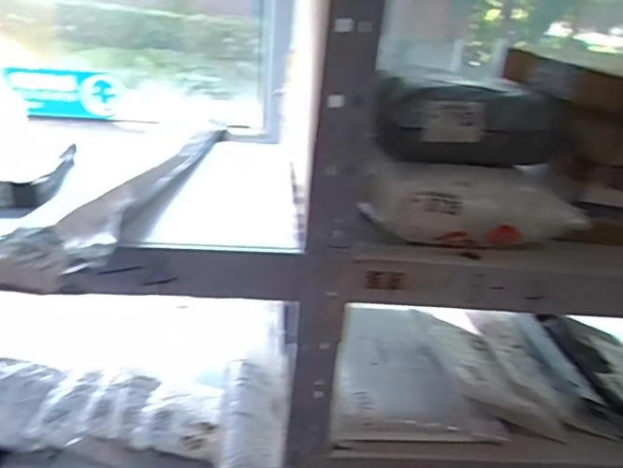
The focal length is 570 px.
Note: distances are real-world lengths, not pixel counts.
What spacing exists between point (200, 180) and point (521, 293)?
0.620 meters

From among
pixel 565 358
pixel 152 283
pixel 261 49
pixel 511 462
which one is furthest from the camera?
pixel 261 49

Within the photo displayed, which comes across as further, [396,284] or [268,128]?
[268,128]

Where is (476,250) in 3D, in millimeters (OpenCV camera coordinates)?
(166, 16, 578)

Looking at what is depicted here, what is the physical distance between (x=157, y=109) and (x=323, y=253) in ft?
1.971

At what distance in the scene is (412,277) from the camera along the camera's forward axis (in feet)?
1.810

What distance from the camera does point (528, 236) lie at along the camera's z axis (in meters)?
0.567

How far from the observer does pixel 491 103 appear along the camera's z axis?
57.2 centimetres

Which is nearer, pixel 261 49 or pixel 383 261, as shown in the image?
pixel 383 261

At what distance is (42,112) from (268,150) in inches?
15.13

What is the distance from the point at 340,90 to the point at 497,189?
0.196 meters

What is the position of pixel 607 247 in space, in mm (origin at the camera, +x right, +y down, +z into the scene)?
(324, 15, 629)

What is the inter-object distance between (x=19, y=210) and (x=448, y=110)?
0.432m

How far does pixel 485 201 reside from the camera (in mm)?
550

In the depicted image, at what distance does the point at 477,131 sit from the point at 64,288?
1.305 ft

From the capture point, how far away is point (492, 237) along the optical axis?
0.566 meters

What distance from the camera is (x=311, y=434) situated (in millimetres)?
614

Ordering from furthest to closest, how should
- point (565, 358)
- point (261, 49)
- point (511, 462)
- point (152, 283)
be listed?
1. point (261, 49)
2. point (565, 358)
3. point (511, 462)
4. point (152, 283)

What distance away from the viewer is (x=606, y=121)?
1.814 feet

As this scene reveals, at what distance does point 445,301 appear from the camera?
562 mm

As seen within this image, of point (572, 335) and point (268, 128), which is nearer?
point (572, 335)

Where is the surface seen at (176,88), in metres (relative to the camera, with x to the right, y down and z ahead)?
(-0.236, -0.254, 1.004)

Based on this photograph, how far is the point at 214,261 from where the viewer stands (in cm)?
52.8
